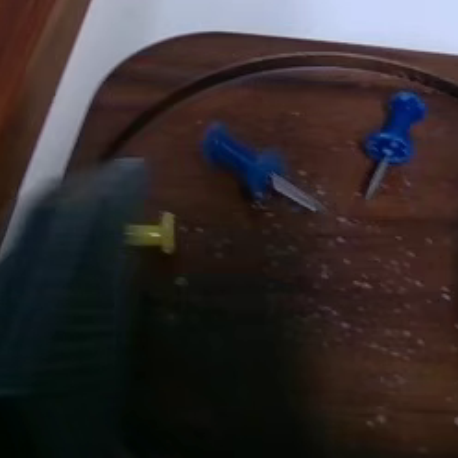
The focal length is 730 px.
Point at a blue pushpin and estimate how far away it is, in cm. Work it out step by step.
Pixel: (259, 168)
Edges: (208, 128), (301, 205)
Size in pixels = √((301 − 208)² + (205 − 128)²) = 121 px
True size ≈ 2.2 cm
Depth = focal length × true size ÷ size in pixels = 730 × 2.2 ÷ 121 = 13.3 cm
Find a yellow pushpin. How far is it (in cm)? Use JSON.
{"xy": [152, 241], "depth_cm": 12.0}
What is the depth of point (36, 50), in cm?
13.8
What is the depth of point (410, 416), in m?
0.104
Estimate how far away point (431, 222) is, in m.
0.125
